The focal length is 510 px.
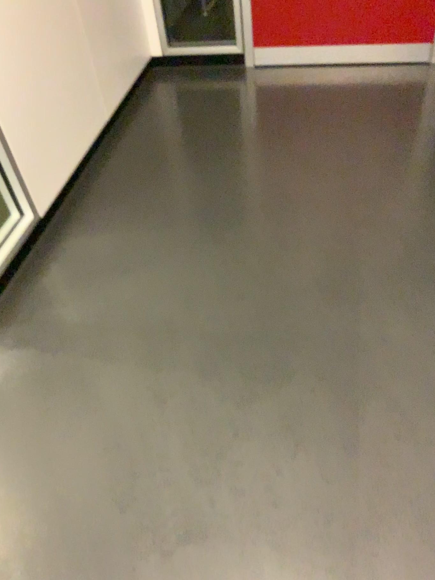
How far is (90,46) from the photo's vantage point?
7.49ft

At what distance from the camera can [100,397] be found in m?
1.44

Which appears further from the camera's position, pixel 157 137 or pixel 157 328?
pixel 157 137

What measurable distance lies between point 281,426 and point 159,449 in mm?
317

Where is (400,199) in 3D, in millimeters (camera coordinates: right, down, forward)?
(687, -340, 1920)

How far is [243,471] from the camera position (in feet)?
4.10

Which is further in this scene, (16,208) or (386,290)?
(16,208)

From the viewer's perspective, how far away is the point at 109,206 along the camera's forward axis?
2.08 m

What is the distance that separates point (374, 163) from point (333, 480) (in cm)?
137

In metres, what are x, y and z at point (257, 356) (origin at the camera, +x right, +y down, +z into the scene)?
(0.12, 0.19, 1.48)

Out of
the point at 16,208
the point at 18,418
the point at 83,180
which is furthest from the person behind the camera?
the point at 83,180

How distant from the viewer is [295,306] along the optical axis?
1604 millimetres

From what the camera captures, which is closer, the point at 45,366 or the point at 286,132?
the point at 45,366

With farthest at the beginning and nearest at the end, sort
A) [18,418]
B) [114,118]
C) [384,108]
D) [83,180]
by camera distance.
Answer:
[114,118], [384,108], [83,180], [18,418]

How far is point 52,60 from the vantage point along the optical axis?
197 cm

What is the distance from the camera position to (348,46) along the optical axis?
272cm

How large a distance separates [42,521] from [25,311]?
28.5 inches

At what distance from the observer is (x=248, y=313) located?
1.60 meters

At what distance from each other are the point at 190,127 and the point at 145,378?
144 cm

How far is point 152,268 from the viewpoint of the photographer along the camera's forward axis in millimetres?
1787

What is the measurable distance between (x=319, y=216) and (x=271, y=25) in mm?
1429

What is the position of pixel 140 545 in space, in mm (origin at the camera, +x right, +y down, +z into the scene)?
(-172, 571, 1156)

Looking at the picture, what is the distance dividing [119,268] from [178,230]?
0.28 m
